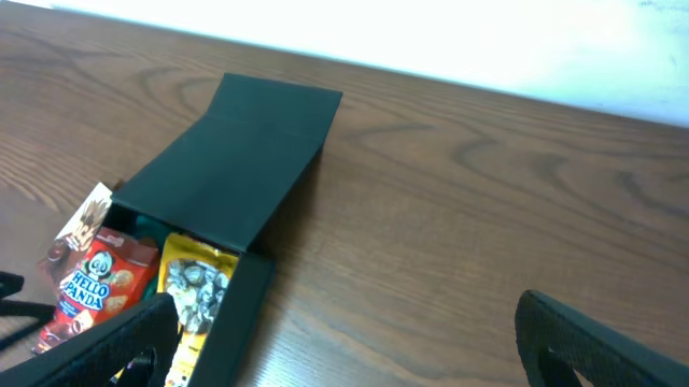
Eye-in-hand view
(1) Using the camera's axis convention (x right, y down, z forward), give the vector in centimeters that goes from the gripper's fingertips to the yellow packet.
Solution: -15.7, 4.8, 28.7
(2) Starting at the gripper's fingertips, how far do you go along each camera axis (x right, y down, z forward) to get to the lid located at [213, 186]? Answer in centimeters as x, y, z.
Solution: -15.2, -4.1, 32.3
